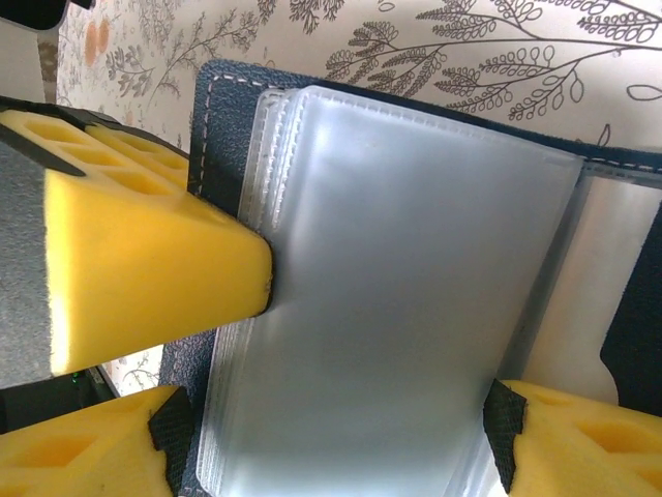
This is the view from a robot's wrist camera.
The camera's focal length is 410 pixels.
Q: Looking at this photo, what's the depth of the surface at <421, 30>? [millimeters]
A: 116 mm
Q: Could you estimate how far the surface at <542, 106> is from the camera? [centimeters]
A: 9.3 cm
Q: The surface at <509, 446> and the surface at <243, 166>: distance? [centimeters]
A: 7.9 cm
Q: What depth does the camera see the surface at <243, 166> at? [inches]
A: 3.1 in
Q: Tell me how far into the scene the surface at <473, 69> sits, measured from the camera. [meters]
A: 0.105 m
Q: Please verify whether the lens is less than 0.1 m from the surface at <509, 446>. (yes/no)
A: yes
